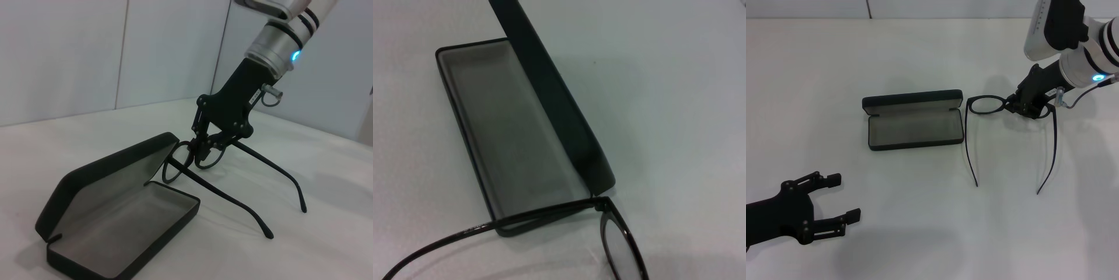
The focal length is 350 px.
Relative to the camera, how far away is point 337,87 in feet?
2.766

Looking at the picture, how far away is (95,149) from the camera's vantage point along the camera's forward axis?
1.654 ft

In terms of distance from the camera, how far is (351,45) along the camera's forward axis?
80.8 cm

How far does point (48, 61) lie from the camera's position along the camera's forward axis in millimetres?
531

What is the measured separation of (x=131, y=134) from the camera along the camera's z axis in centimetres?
58.9

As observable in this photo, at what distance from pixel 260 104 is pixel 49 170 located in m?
0.647

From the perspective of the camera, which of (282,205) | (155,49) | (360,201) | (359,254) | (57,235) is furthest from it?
(155,49)

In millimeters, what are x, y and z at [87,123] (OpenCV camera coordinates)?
(-158, -31, 594)

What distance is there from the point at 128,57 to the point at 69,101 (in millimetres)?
151

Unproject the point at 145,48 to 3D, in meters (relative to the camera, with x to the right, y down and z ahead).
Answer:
(-0.074, -0.186, 0.704)

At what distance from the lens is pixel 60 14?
52.2 centimetres

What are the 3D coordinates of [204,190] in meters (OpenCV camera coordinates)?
(0.028, 0.062, 0.448)

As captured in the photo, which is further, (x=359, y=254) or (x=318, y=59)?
(x=318, y=59)

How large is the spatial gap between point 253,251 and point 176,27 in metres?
0.556

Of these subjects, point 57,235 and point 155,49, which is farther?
point 155,49

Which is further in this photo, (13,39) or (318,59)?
(318,59)

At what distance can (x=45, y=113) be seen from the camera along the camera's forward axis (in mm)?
558

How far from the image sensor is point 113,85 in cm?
66.5

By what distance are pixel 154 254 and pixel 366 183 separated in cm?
42.5

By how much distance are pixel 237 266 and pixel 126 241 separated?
101 millimetres

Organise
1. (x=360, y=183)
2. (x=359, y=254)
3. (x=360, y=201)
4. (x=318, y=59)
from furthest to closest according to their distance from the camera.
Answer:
1. (x=318, y=59)
2. (x=360, y=183)
3. (x=360, y=201)
4. (x=359, y=254)

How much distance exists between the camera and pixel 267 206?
441 mm

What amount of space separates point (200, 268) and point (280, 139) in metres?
0.477
